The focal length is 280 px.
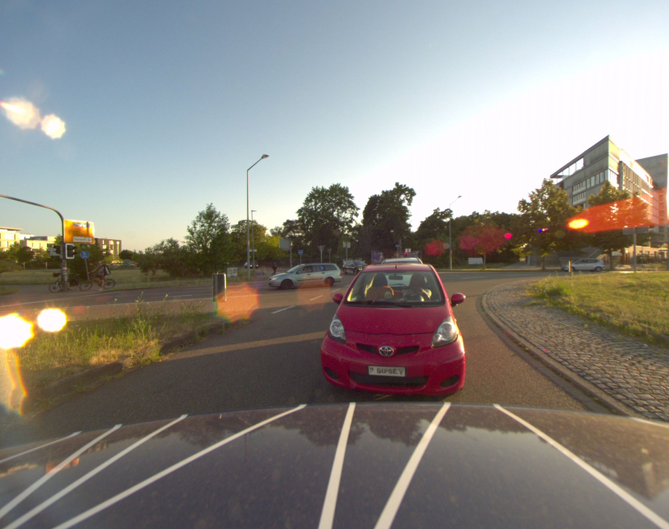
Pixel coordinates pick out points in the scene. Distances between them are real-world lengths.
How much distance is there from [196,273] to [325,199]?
1510 inches

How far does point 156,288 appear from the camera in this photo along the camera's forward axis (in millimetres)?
19946

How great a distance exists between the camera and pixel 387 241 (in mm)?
51935

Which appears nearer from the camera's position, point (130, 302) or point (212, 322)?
point (212, 322)

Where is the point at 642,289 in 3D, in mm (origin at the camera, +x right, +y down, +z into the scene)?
(11529, 926, 9733)

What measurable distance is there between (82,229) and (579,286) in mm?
28816

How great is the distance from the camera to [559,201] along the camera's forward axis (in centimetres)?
3766

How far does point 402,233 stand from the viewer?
156 feet

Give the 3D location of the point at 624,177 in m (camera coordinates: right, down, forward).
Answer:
(73.32, -21.92, 65.74)

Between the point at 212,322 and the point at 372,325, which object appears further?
the point at 212,322

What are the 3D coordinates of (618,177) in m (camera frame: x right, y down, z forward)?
(68.86, -21.17, 63.28)

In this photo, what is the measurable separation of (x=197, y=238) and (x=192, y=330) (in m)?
25.1

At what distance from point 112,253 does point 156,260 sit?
4482 mm

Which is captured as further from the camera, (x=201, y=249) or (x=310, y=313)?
(x=201, y=249)

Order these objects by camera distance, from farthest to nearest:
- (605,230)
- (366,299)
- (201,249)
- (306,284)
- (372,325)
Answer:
(605,230)
(201,249)
(306,284)
(366,299)
(372,325)

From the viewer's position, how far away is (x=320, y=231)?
66.9 meters

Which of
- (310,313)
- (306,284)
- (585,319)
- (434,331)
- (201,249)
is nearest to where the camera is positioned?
(434,331)

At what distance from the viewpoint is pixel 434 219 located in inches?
2655

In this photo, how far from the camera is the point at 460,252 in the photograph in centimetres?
6420

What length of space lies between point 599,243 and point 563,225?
9488 mm

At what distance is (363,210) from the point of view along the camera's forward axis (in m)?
58.4

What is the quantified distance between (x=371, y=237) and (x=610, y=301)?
147 ft

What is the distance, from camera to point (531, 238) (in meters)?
42.8
